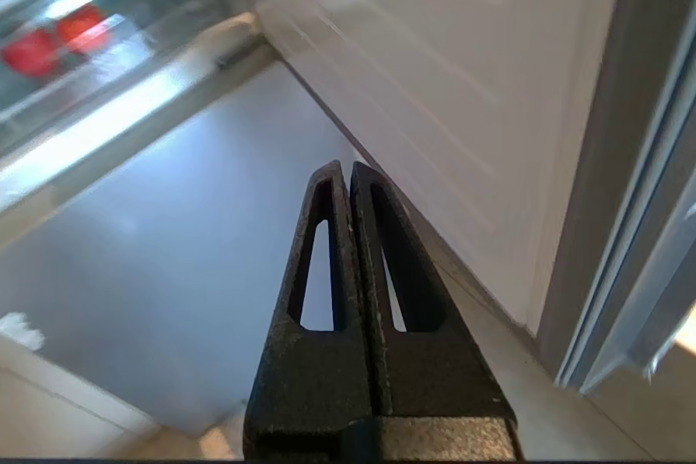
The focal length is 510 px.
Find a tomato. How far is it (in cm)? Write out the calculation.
Pixel: (83, 32)
Edge pixels: (64, 43), (105, 19)
Apparent size = √((105 − 64)² + (43 − 19)²) = 48 px
True size ≈ 6.2 cm
Depth = focal length × true size ÷ apparent size = 510 × 6.2 ÷ 48 = 65.9 cm
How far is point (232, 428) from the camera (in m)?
1.175
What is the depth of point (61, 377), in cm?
94.8
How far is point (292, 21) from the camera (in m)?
0.643
